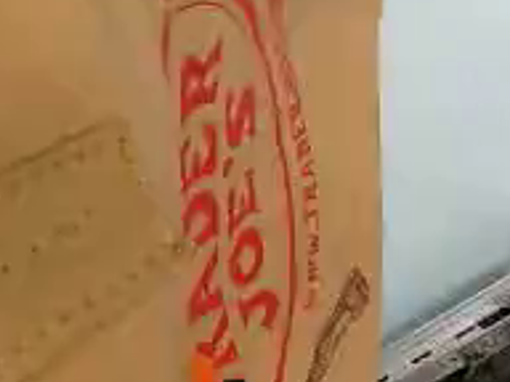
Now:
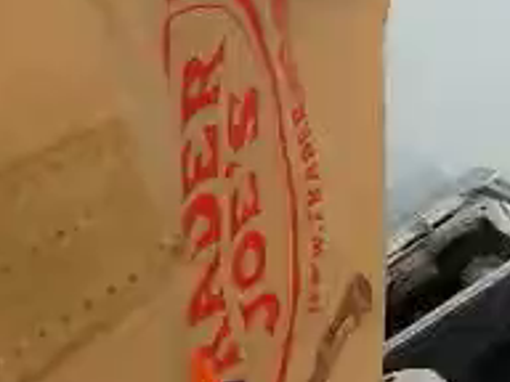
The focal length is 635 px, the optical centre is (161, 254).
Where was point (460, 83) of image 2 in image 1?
out of view
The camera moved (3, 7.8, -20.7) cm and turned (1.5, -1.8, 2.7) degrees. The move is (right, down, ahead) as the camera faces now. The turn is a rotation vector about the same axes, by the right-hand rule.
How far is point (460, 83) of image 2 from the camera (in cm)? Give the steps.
In image 1: out of view, so can't triangulate
Depth by eye ≈ 83.5 cm
